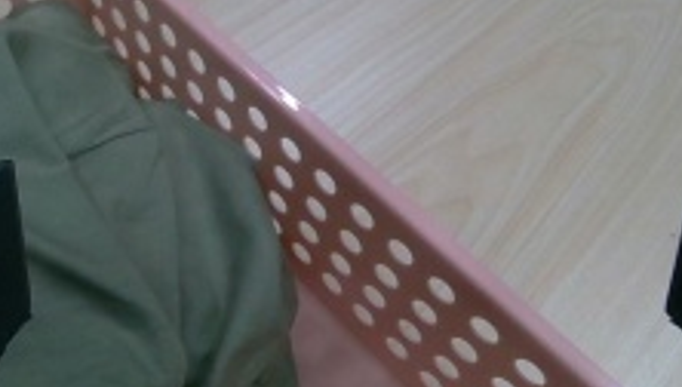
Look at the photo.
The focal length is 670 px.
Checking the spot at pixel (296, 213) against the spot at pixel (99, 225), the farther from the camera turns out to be the spot at pixel (296, 213).
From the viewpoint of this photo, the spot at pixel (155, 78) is 24.5 cm away.
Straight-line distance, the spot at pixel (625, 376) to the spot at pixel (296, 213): 14.1 cm.
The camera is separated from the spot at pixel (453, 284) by 18.3 cm.
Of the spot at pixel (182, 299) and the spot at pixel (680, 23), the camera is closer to the spot at pixel (182, 299).
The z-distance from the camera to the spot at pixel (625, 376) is 26.3 cm.
